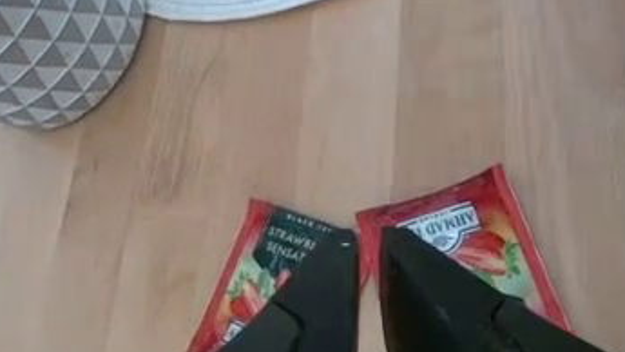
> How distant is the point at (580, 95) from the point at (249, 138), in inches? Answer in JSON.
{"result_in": 6.0}
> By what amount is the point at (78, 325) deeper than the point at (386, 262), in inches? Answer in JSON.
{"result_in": 8.0}
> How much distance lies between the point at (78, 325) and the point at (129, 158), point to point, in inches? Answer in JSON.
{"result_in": 3.5}
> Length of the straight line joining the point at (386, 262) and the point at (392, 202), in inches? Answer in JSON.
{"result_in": 6.3}
